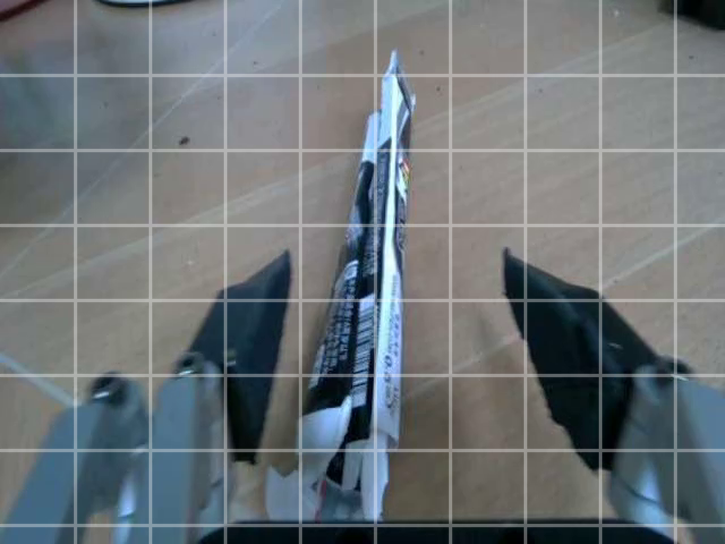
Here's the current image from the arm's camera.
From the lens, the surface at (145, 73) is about 15 inches away.
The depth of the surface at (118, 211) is 11 inches.
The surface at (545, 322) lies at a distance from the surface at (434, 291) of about 3 inches.
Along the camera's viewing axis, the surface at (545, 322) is 4 inches out.
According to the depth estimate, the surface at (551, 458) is 6 inches from the camera.
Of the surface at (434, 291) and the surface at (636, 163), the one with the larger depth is the surface at (636, 163).
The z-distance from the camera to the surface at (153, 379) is 8 inches.
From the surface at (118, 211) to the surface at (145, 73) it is 7 inches.
